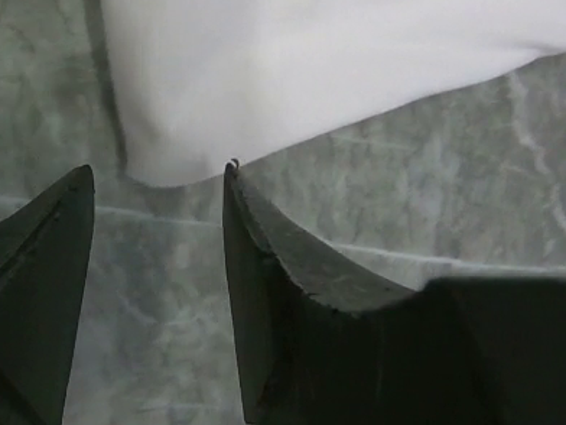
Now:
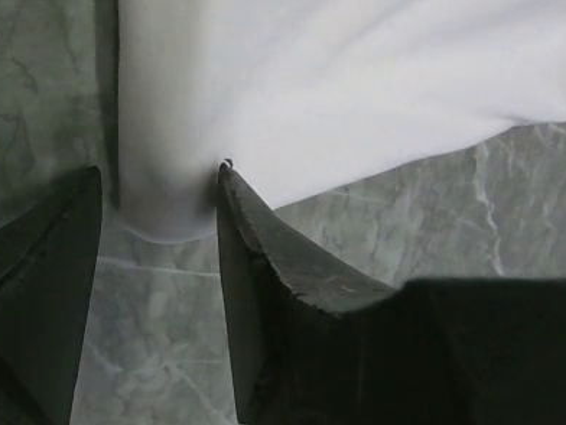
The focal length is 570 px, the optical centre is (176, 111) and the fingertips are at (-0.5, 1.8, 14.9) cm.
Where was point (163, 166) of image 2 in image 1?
[161, 116]
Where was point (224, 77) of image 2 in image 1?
[208, 25]
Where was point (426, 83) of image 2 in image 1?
[429, 17]
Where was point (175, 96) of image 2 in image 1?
[161, 46]
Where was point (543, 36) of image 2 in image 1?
out of view
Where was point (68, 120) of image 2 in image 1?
[68, 78]
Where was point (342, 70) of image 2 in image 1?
[334, 11]
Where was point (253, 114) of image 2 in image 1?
[240, 62]
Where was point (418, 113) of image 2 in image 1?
[425, 49]
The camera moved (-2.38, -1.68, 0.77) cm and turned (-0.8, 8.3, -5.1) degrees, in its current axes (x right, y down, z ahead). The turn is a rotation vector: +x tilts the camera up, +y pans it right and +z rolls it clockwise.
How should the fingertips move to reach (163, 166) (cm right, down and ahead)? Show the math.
Match in image 1: (161, 116)
Lens distortion: small
Without the rotation = (161, 116) rotated by (0.8, -8.3, 5.1) degrees = (78, 103)
Disparity in x = 78 − 163 = -85 px
Pixels from centre = 78 − 176 = -98 px
Depth = (focal length × move right − pixels from centre × move ahead) ÷ disparity = (570 × (-2.38) − (-98) × 0.77) ÷ (-85) = (-1356.6 − (-75.46)) ÷ (-85) = -1281.14 ÷ (-85) = 15.1 cm
Right of the camera = (x − centre x) × depth ÷ focal length = (163 − 176) × 15.1 ÷ 570 = -0.3 cm
Down from the camera = (y − centre y) × depth ÷ focal length = (166 − 111) × 15.1 ÷ 570 = 1.5 cm
Offset = (right, down, depth) − fingertips = (-0.3, 1.5, 15.1) − (-0.5, 1.8, 14.9) = (0.2, -0.3, 0.2) cm
Between the fingers? yes
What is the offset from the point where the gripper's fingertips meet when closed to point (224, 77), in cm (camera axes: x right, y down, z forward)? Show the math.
Match in image 1: (208, 25)
Lens distortion: small
Without the rotation = (208, 25) rotated by (0.8, -8.3, 5.1) degrees = (133, 16)
Disparity in x = 133 − 224 = -91 px
Pixels from centre = 133 − 176 = -43 px
Depth = (focal length × move right − pixels from centre × move ahead) ÷ disparity = (570 × (-2.38) − (-43) × 0.77) ÷ (-91) = (-1356.6 − (-33.11)) ÷ (-91) = -1323.49 ÷ (-91) = 14.5 cm
Right of the camera = (x − centre x) × depth ÷ focal length = (224 − 176) × 14.5 ÷ 570 = 1.2 cm
Down from the camera = (y − centre y) × depth ÷ focal length = (77 − 111) × 14.5 ÷ 570 = -0.9 cm
Offset = (right, down, depth) − fingertips = (1.2, -0.9, 14.5) − (-0.5, 1.8, 14.9) = (1.7, -2.7, -0.4) cm
Between the fingers? no
